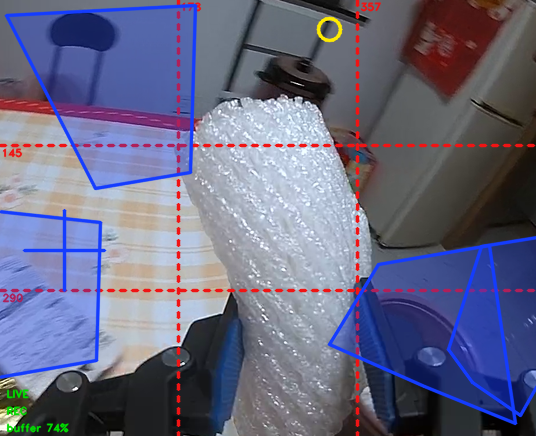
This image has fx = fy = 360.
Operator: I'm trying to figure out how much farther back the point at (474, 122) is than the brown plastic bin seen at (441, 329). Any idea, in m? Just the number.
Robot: 0.73
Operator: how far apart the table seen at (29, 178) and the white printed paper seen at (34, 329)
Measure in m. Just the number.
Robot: 0.25
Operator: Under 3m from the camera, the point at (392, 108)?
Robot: yes
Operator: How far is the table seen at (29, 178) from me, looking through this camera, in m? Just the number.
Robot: 0.42
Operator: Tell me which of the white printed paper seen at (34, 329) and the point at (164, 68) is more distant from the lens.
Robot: point at (164, 68)
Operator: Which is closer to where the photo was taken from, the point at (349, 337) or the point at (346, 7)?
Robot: point at (349, 337)
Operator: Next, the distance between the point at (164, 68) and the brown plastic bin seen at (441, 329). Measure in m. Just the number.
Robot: 1.36
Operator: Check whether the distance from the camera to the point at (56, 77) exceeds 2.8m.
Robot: no
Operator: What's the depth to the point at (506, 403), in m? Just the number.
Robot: 0.06
